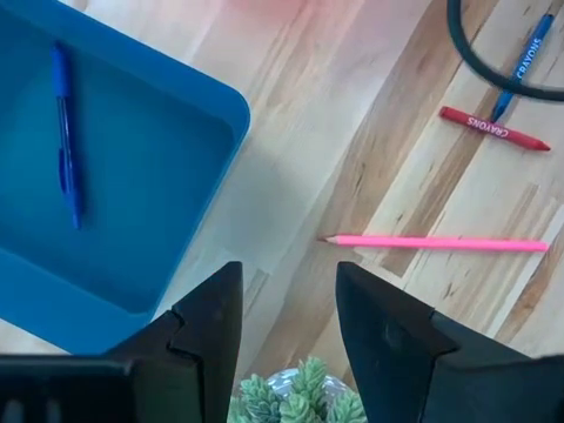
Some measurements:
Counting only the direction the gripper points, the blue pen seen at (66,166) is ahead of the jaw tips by 0.18 metres.
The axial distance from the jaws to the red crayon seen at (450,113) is 0.20 metres.
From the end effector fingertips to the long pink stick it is 0.26 metres.
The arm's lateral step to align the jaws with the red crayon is 0.13 metres right.
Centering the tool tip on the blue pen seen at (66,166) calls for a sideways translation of 0.15 metres left.
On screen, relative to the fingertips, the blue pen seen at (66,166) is higher.
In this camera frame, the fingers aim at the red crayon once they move up.
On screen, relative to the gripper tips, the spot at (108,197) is higher.
